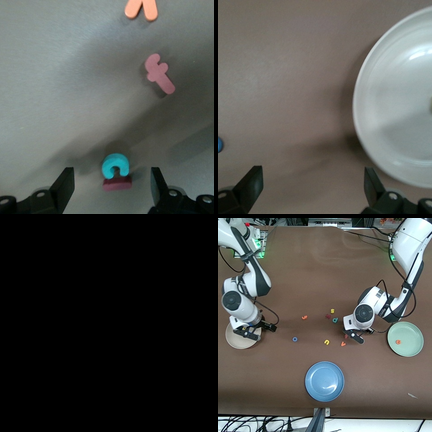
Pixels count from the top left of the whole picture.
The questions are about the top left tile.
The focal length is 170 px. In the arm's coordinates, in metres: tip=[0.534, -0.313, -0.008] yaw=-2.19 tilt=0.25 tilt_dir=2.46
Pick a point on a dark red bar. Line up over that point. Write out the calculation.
Dark red bar: pixel (116, 183)
Spot straight below the gripper: (112, 174)
Offset right in the picture ~ 0.005 m
Offset up in the picture ~ -0.007 m
Picture right, in the arm's axes = (cos(yaw), sin(yaw)) = (cos(-2.19), sin(-2.19)) = (-0.580, -0.814)
Picture up, in the arm's axes = (-sin(yaw), cos(yaw)) = (0.814, -0.580)
Move = offset right * picture right + offset up * picture up = 0.005 * (-0.580, -0.814) + (-0.007) * (0.814, -0.580) = (-0.009, 0.000) m
Goal = tip + move = (0.534, -0.313) + (-0.009, 0.000) = (0.525, -0.313) m
Length of the move = sqrt((-0.009)**2 + 0.000**2) = 0.009 m
Lined up before the move (within 0.02 m)? 0.009 < 0.02, so yes
